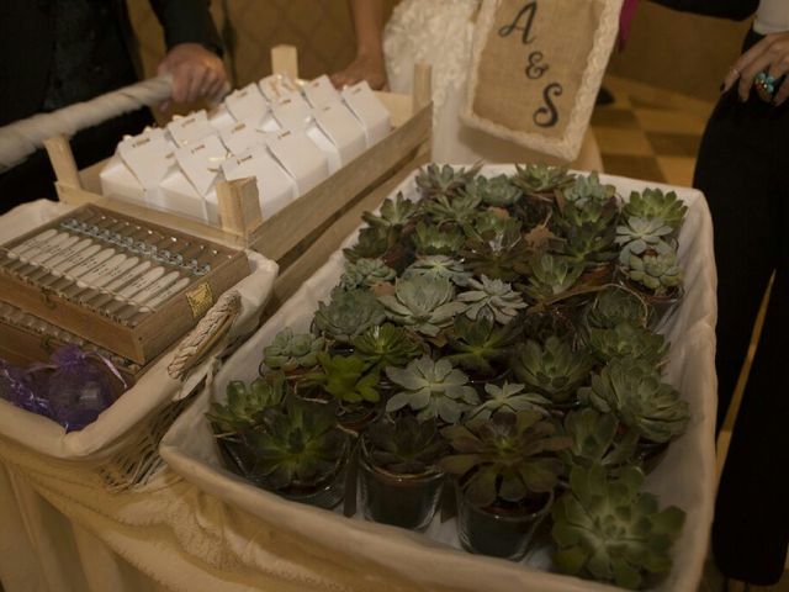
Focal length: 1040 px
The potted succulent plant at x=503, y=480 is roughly 0.099 metres across.
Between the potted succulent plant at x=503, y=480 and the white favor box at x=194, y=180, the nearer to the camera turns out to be the potted succulent plant.
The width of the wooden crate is 0.283 metres.
